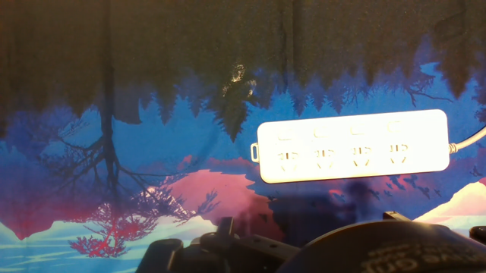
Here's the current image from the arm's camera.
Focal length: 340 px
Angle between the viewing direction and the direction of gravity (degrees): 2
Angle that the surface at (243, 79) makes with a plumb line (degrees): 90
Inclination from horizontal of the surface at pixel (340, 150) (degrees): 3
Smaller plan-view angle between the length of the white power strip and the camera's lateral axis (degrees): 4
